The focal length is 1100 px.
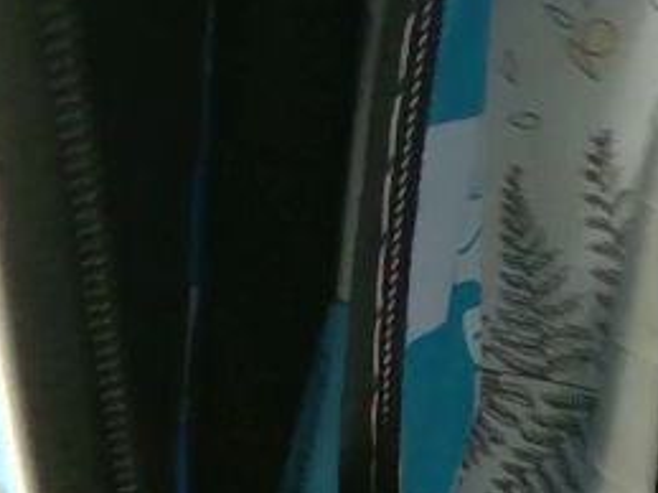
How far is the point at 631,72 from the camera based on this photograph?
0.22 metres

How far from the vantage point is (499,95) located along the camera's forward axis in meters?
0.24

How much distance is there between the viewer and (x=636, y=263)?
21.8 cm

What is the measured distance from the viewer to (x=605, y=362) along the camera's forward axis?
0.22 meters

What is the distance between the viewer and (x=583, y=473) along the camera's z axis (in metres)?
0.22

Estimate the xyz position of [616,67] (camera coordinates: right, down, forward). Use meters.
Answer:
(0.057, -0.035, 0.224)

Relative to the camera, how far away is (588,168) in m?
0.23

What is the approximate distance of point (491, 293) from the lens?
23.3 cm

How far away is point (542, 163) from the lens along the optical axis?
23.0cm

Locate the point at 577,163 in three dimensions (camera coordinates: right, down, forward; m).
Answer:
(0.051, -0.016, 0.226)

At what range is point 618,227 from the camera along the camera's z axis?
0.22 m
